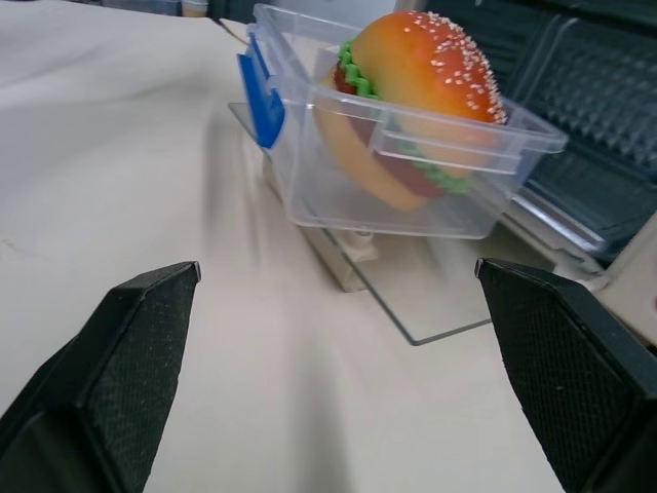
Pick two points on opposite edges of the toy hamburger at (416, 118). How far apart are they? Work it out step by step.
True span ≈ 9.7 cm
Edge pixels: (359, 34), (466, 191)
Span in pixels = √((466 − 359)² + (191 − 34)²) = 190 px
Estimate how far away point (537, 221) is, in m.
0.260
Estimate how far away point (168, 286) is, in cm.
8.3
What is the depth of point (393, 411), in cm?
16.5
